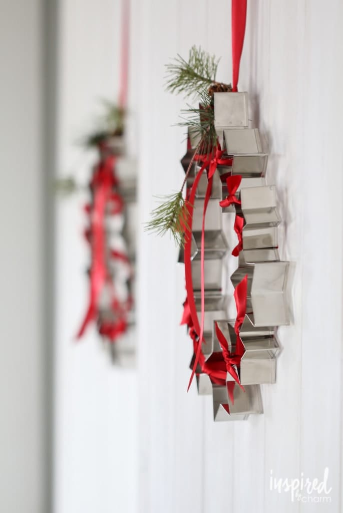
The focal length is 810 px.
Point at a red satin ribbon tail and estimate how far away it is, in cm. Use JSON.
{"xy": [202, 279], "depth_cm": 69.4}
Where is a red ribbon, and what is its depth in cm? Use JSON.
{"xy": [189, 261], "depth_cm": 70.9}
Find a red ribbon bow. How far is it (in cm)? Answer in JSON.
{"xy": [228, 354], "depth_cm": 68.9}
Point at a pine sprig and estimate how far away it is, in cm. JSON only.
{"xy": [201, 122], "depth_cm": 72.3}
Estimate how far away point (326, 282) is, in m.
0.630
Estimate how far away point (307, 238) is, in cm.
64.7
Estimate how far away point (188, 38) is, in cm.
84.1
